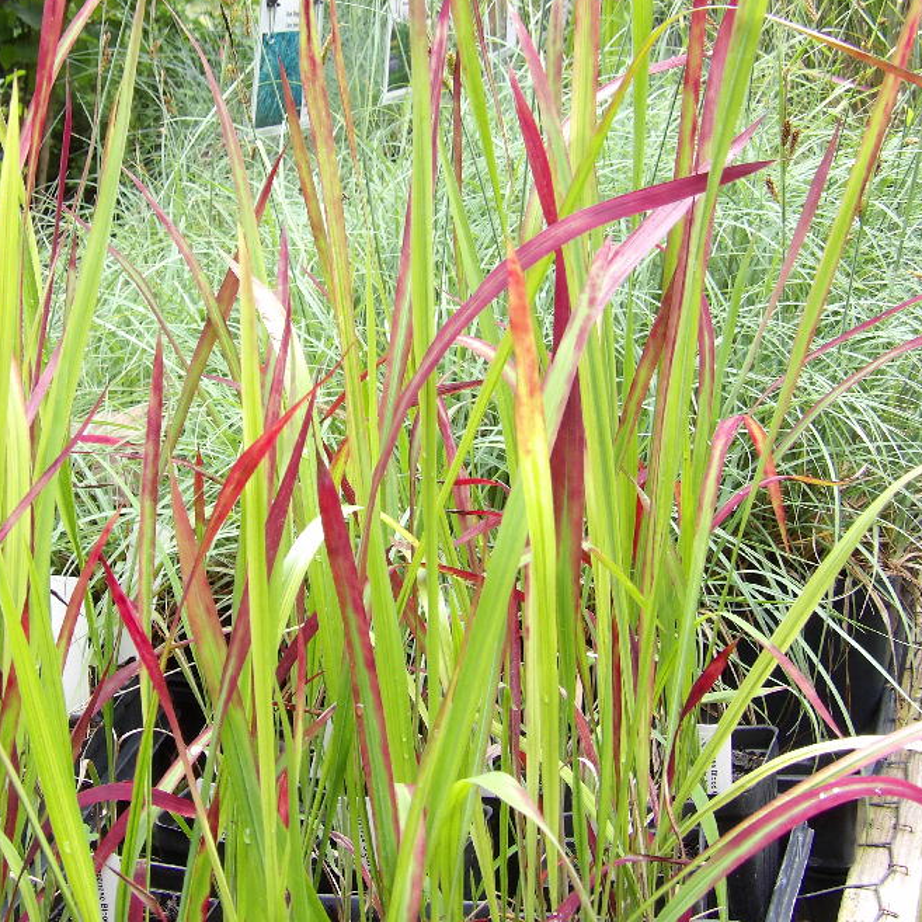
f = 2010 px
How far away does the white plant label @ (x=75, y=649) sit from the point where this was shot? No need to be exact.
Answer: roughly 1.3 m
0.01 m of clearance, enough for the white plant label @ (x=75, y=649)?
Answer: no
